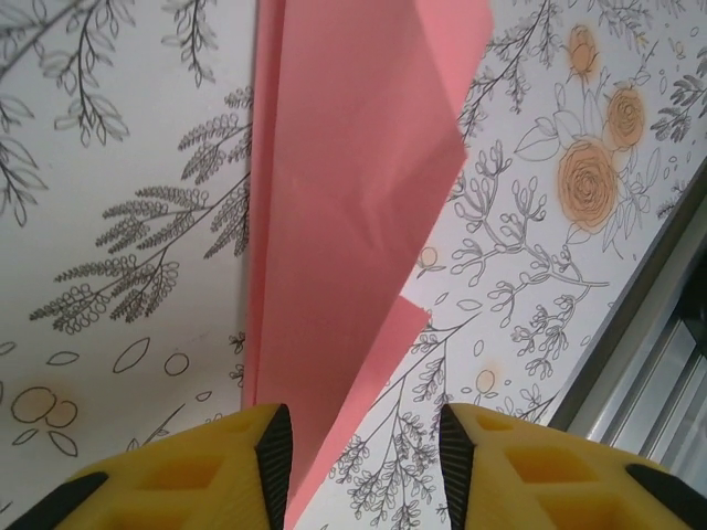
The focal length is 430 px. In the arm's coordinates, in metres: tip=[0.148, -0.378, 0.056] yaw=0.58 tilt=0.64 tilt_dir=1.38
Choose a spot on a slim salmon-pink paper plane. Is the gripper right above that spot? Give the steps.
Slim salmon-pink paper plane: at (361, 80)
Spot straight below the gripper: (305, 380)
Error right in the image ≈ 0.018 m
Error up in the image ≈ 0.091 m
Image right, in the arm's axes = (cos(yaw), sin(yaw)) = (cos(0.58), sin(0.58)) = (0.836, 0.548)
Image up, in the arm's axes = (-sin(yaw), cos(yaw)) = (-0.548, 0.836)
Move = error right × image right + error up × image up = 0.018 × (0.836, 0.548) + 0.091 × (-0.548, 0.836) = (-0.035, 0.086) m
New position = tip + move = (0.148, -0.378) + (-0.035, 0.086) = (0.113, -0.292) m
Length of the move = √((-0.035)² + 0.086²) = 0.093 m
Lined up (within 0.02 m)? 0.093 ≥ 0.02, so no
